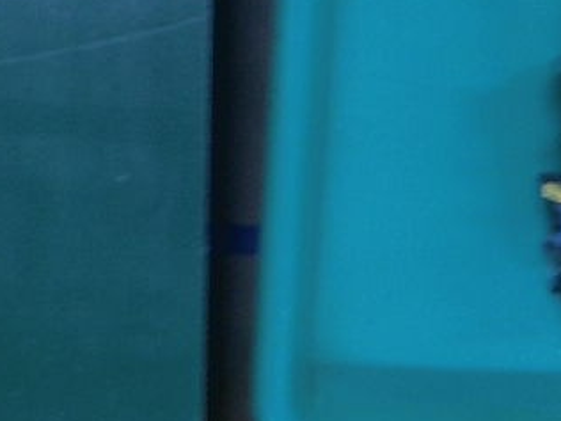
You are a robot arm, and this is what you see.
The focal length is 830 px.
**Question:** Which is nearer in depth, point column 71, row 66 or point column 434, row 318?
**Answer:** point column 71, row 66

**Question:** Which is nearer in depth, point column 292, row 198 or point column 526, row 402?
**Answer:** point column 292, row 198

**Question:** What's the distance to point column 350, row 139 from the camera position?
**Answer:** approximately 0.262 m

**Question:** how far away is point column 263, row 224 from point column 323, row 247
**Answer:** approximately 0.032 m

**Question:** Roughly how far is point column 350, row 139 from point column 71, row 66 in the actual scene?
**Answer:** approximately 0.104 m

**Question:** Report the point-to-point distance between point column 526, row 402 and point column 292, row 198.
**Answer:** approximately 0.109 m

